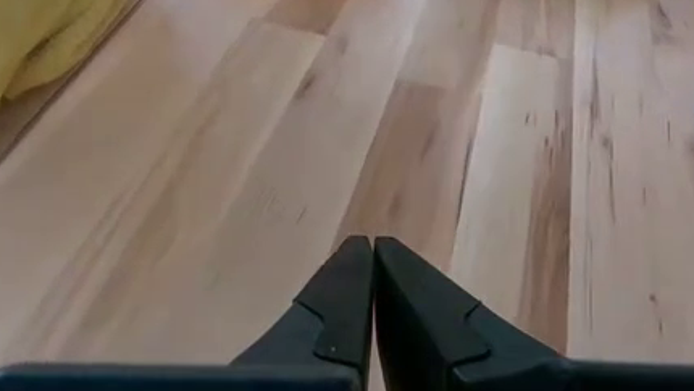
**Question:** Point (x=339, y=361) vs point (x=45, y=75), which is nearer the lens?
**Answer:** Point (x=339, y=361).

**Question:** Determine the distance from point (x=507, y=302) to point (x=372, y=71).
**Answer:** 133 mm.

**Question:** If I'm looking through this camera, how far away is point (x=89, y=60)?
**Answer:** 251 mm.

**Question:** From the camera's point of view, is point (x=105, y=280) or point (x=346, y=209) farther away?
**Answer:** Point (x=346, y=209).

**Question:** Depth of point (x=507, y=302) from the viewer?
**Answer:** 191 mm.

